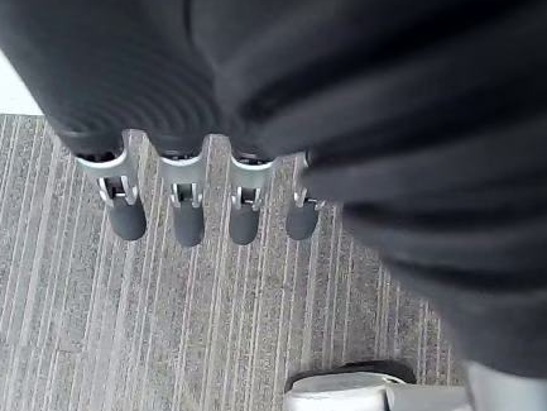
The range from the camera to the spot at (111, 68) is 3 inches.
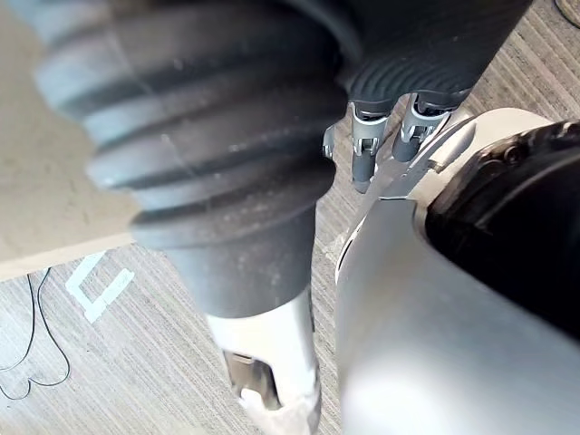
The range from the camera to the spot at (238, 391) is 3 inches.
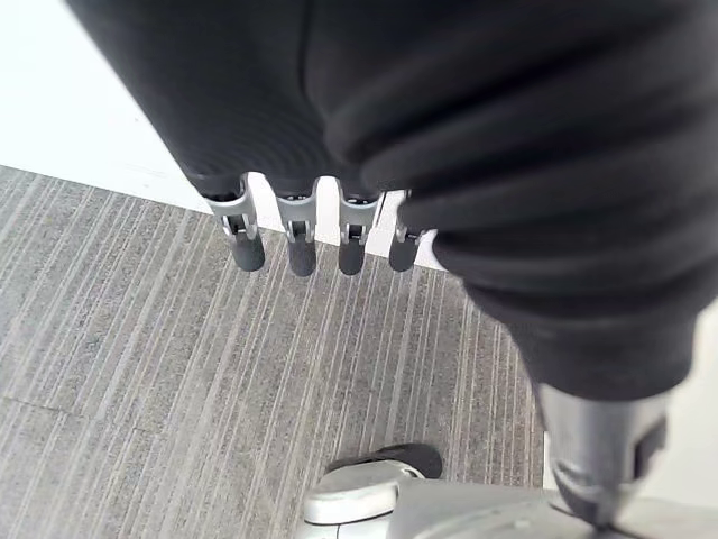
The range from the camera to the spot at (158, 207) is 25 inches.
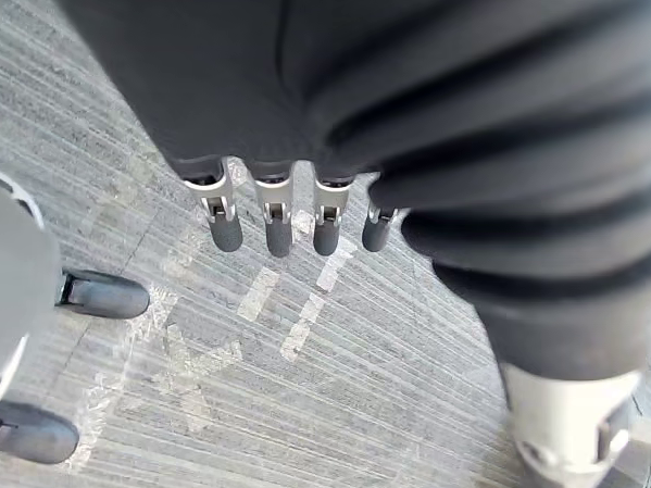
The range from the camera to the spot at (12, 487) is 20 inches.
